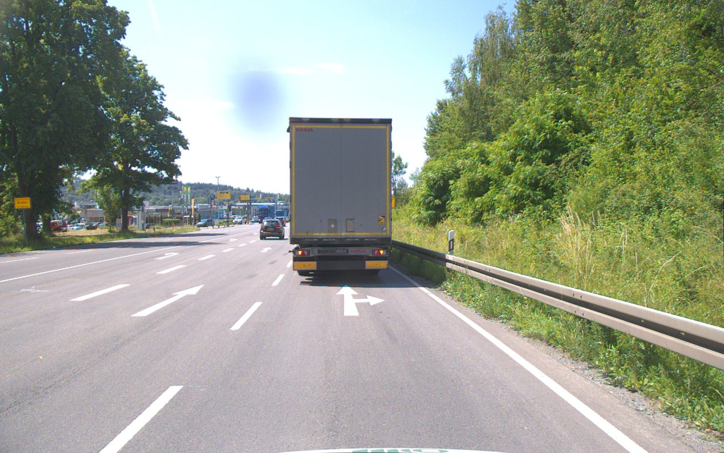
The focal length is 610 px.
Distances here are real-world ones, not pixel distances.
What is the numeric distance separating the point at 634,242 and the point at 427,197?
25454 millimetres

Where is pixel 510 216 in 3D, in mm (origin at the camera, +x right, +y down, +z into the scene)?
(5695, -247, 24284)

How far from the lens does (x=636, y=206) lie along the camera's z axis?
50.5 ft

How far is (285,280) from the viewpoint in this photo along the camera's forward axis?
16.0 meters

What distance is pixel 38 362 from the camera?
6.71 metres

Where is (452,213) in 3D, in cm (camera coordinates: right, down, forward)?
(450, -47, 3240)

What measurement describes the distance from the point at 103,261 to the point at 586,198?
1686 cm

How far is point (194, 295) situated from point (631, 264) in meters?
8.88

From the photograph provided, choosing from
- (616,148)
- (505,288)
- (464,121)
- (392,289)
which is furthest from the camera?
(464,121)

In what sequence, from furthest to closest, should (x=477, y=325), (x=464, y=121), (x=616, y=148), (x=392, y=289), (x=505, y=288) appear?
(x=464, y=121), (x=616, y=148), (x=392, y=289), (x=505, y=288), (x=477, y=325)

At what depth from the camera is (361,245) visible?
17.7 m

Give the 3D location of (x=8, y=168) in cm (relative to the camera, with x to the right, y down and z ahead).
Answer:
(-2231, -319, 3780)

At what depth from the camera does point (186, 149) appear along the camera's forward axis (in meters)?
63.4

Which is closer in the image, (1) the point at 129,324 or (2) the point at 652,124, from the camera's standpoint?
(1) the point at 129,324

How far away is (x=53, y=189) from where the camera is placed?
40.5 m

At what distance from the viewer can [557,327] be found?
25.1ft

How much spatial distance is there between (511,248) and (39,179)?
3323 cm

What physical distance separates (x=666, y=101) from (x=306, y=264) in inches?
464

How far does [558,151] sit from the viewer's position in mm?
22200

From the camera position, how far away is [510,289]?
1014cm

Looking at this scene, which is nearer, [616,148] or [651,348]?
[651,348]

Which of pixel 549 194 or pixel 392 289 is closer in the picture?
pixel 392 289

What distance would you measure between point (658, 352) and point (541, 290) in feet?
9.34
